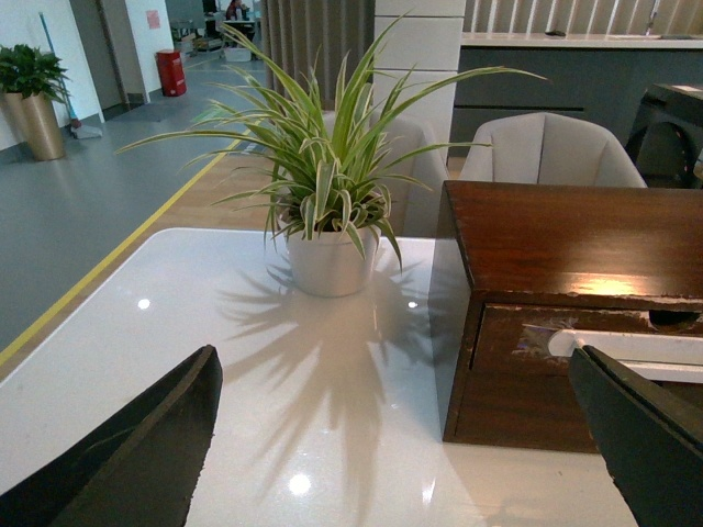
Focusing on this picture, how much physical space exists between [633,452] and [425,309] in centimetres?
62.1

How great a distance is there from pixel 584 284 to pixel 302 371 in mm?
357

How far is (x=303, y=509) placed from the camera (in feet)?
1.374

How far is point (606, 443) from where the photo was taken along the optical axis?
0.088m

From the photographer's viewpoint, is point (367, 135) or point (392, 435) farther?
point (367, 135)

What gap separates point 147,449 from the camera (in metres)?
0.071

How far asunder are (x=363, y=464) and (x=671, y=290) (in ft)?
1.095

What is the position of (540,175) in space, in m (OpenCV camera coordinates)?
(0.487, -0.242, 1.118)

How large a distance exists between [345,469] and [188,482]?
408 mm

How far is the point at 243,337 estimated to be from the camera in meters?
0.638

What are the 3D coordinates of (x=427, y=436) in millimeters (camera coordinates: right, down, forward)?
(87, 187, 491)

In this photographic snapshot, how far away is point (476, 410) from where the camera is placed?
0.438m

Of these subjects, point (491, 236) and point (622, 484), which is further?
point (491, 236)

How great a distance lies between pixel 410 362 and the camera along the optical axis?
59.5 centimetres

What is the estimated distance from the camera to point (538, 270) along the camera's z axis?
39.4cm

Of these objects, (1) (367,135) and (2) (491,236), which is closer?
(2) (491,236)

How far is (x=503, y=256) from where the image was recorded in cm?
41.6

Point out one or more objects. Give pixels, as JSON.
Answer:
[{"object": "potted spider plant", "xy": [331, 209]}]
